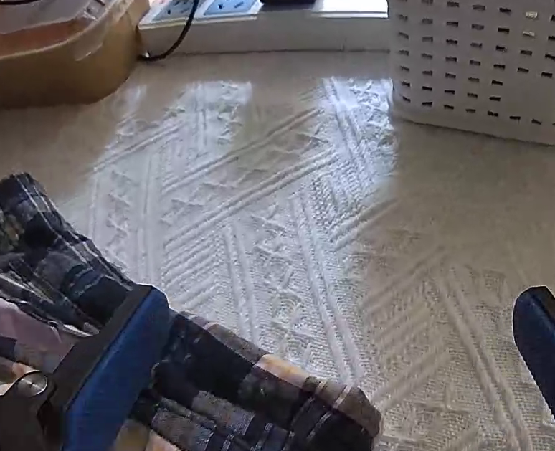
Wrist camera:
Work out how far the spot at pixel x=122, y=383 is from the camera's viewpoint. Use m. 0.089 metres.
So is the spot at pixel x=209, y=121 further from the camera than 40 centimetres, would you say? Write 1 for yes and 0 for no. 0
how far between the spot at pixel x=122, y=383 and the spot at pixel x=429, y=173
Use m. It comes to 0.154 metres.
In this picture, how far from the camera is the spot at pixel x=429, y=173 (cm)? The camera is 18.8 centimetres from the spot at pixel x=429, y=173.
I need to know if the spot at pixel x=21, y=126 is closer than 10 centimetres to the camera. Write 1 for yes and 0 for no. 0
